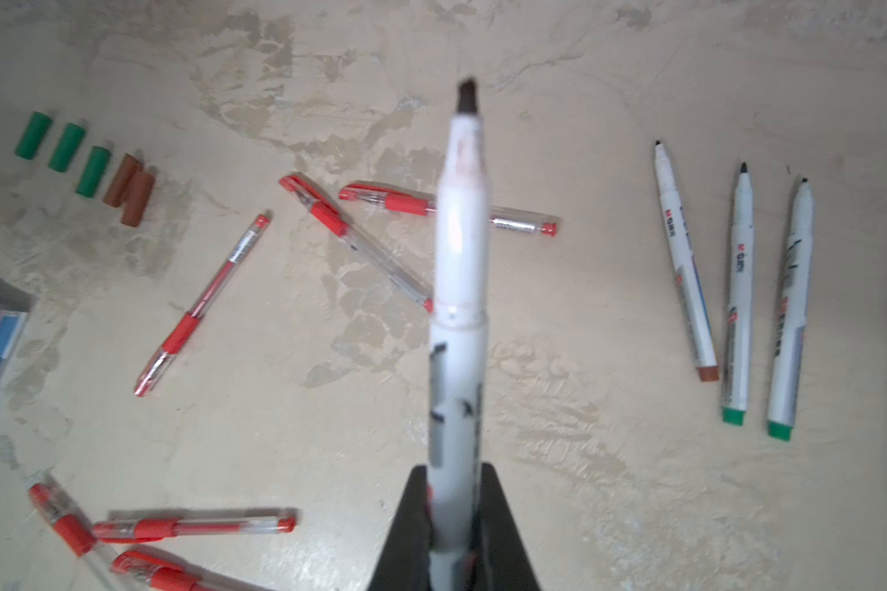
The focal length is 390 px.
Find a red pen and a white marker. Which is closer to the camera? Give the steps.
Red pen: pixel (163, 575), depth ~ 25.2 cm
White marker: pixel (686, 274), depth ~ 22.0 cm
Depths: 22.0 < 25.2
Answer: white marker
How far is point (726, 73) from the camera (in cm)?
24.4
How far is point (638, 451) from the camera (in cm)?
21.5
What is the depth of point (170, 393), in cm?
28.6
